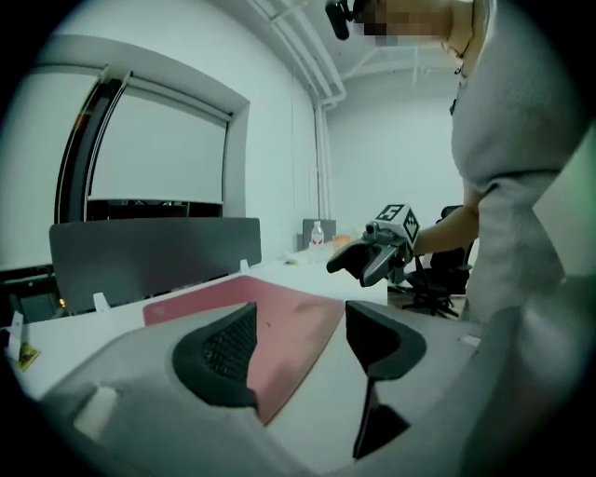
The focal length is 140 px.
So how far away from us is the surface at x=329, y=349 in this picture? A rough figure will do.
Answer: 20 cm
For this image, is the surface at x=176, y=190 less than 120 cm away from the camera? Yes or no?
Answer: Yes
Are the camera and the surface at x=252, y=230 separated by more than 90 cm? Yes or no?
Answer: No
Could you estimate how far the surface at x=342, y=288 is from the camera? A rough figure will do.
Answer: 44 cm
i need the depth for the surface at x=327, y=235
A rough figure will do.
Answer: 148 cm
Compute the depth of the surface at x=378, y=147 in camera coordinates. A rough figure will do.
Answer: 149 cm
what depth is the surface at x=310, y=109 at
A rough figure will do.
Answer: 143 cm
